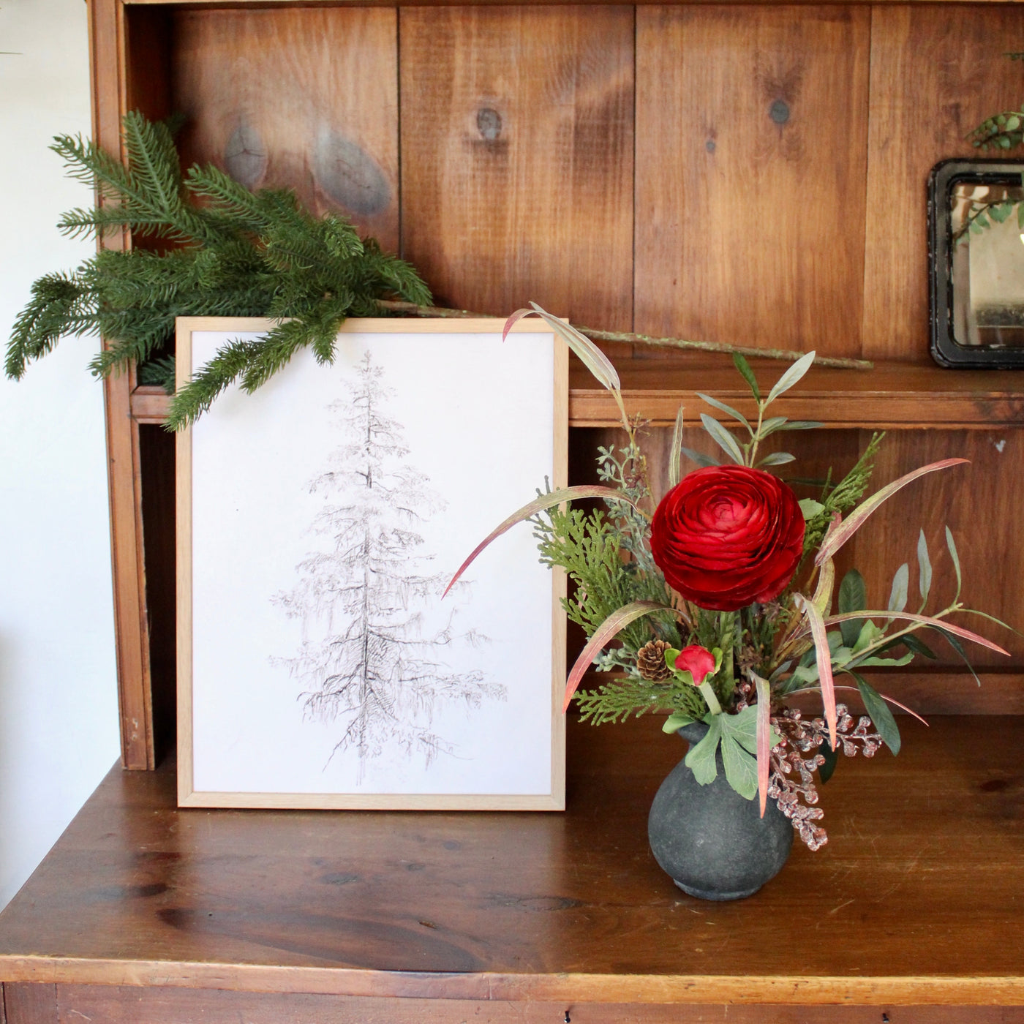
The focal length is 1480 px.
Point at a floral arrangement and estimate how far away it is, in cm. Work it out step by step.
Location: (732, 599)
Edge pixels: (507, 325), (872, 755)
Span in pixels = sqrt((872 - 507)**2 + (755 - 325)**2) = 564 px
True span ~ 38.3 cm
Distance from the camera = focal length * true span / span in pixels = 1480 * 38.3 / 564 = 100.5 cm
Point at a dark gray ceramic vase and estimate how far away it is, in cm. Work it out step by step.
Location: (714, 832)
Edge pixels: (665, 780), (762, 883)
Span in pixels = sqrt((762 - 665)**2 + (883 - 780)**2) = 141 px
True span ~ 9.8 cm
Distance from the camera = focal length * true span / span in pixels = 1480 * 9.8 / 141 = 102.9 cm
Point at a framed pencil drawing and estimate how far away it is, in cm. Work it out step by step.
Location: (373, 573)
Edge pixels: (344, 806), (401, 322)
Span in pixels = sqrt((401 - 344)**2 + (806 - 322)**2) = 487 px
True span ~ 37.7 cm
Distance from the camera = focal length * true span / span in pixels = 1480 * 37.7 / 487 = 114.6 cm
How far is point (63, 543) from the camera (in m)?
1.316
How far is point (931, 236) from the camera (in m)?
1.215
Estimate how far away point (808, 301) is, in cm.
124.6
